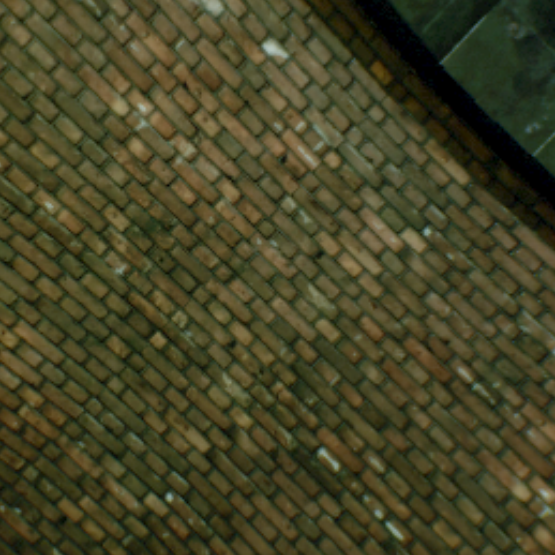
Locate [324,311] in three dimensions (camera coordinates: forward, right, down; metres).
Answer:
(4.17, 0.25, 0.19)

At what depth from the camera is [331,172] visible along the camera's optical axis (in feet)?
13.3

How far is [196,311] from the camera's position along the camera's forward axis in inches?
159

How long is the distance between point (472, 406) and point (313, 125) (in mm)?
1862

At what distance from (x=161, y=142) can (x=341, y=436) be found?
2.01m

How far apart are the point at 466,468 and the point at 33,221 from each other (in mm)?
2811

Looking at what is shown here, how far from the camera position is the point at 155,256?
3.87 m

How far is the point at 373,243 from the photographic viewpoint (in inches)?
164

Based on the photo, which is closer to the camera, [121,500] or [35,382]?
[35,382]

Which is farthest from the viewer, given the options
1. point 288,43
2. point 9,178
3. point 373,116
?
point 373,116

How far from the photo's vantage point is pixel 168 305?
13.1 feet

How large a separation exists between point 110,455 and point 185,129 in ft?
6.46

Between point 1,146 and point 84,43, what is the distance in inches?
26.8

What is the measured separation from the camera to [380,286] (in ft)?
13.8

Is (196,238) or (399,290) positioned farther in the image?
(399,290)

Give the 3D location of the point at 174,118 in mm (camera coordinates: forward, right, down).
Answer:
(3684, -578, -882)

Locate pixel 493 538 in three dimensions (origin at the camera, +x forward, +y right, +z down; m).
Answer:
(4.14, 1.16, 1.43)

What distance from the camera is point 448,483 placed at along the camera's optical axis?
4.20m

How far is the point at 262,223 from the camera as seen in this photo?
4021 millimetres

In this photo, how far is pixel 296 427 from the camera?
13.8 feet

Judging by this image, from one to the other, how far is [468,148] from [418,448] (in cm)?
177

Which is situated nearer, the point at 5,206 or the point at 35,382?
the point at 5,206

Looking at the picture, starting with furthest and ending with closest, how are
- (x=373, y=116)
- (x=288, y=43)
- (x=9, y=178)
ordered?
(x=373, y=116) > (x=288, y=43) > (x=9, y=178)
